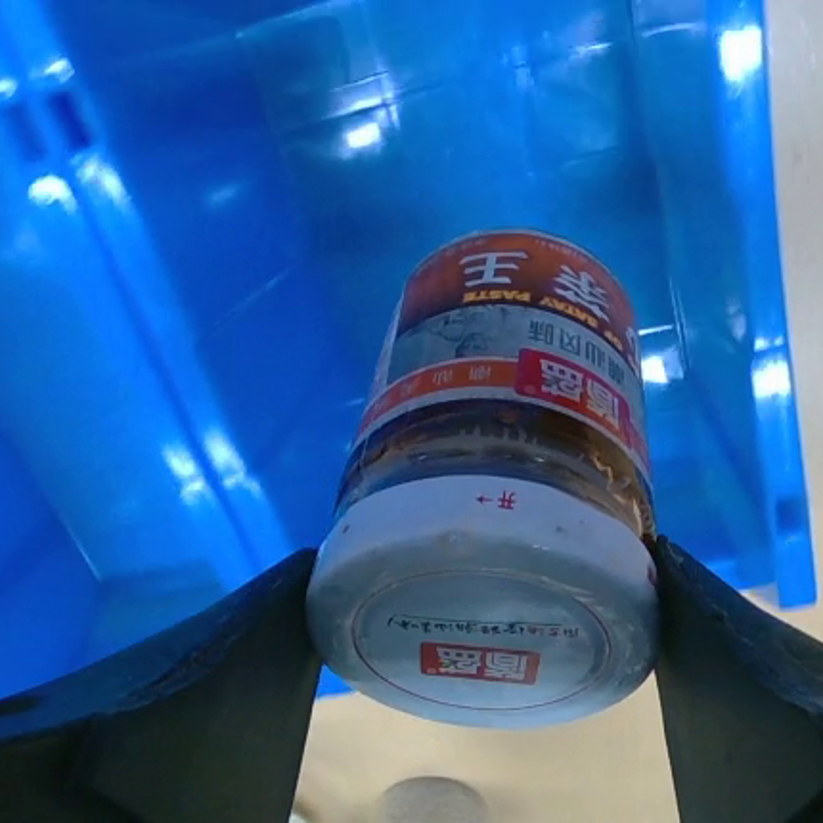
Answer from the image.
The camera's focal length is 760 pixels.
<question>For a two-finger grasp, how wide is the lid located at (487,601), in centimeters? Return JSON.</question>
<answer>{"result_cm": 5.6}</answer>
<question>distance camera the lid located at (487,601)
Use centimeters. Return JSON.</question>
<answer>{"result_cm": 11.8}</answer>
